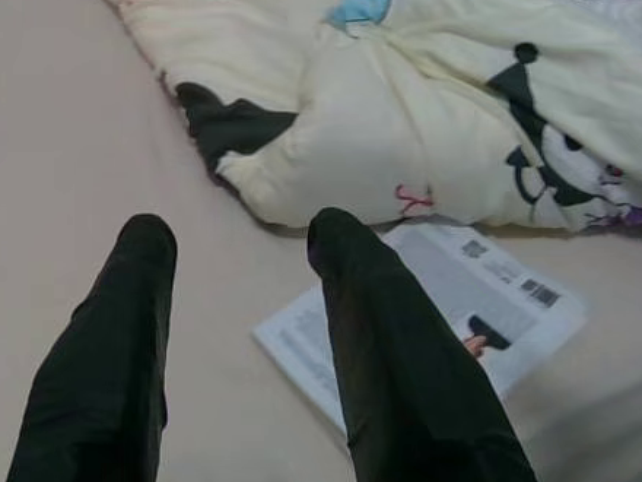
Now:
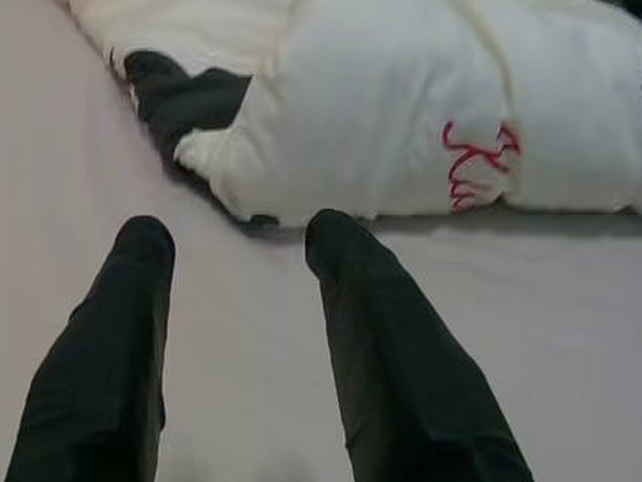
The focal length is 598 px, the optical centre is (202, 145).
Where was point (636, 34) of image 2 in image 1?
[507, 124]
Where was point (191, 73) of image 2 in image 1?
[226, 103]
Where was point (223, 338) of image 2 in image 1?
[249, 297]
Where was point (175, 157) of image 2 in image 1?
[217, 172]
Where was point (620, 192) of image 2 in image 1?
[488, 217]
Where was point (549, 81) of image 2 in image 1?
[448, 155]
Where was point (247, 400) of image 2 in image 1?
[262, 334]
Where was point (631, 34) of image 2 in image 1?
[503, 124]
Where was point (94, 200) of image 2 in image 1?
[161, 197]
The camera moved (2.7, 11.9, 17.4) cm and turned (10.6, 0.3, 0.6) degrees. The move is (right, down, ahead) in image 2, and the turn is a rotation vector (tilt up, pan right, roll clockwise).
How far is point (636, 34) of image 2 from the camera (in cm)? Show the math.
Same point in image 1: (507, 124)
Lens distortion: small
Corrected for the turn = (507, 124) rotated by (-10.6, -0.3, -0.6) degrees = (506, 232)
Shift in y = 232 - 34 = 198 px
Pixels from centre = 232 - 145 = 87 px
Depth = (focal length × move down - pixels from centre × move ahead) / shift = (598 × 11.9 - 87 × 17.4) / 198 = (7116.2 - 1513.8) / 198 = 5602.4 / 198 = 28.3 cm
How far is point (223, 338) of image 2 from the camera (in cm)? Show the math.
Same point in image 1: (249, 297)
Lens distortion: small
Corrected for the turn = (249, 297) rotated by (-10.6, -0.3, -0.6) degrees = (251, 421)
Shift in y = 421 - 338 = 83 px
Pixels from centre = 421 - 145 = 276 px
Depth = (focal length × move down - pixels from centre × move ahead) / shift = (598 × 11.9 - 276 × 17.4) / 83 = (7116.2 - 4802.4) / 83 = 2313.8 / 83 = 27.9 cm
